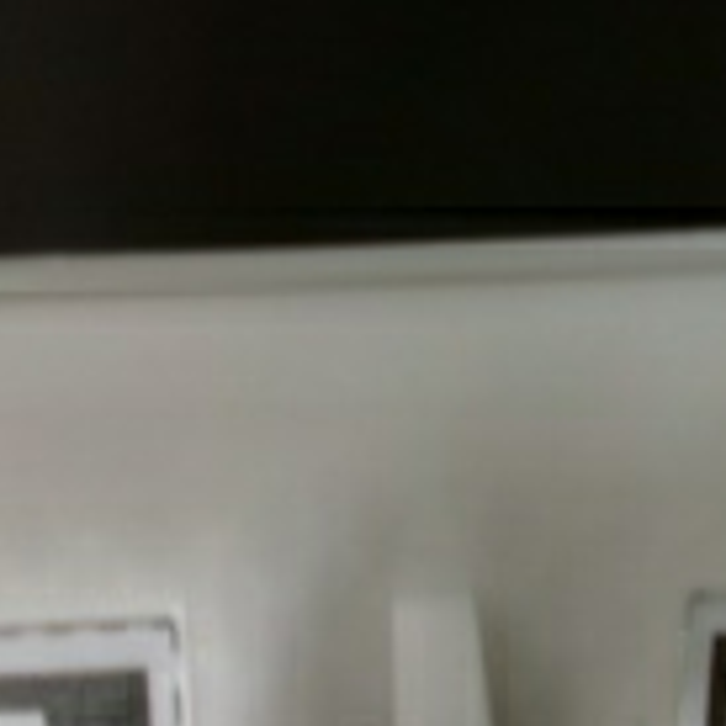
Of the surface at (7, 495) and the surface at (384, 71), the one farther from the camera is the surface at (384, 71).
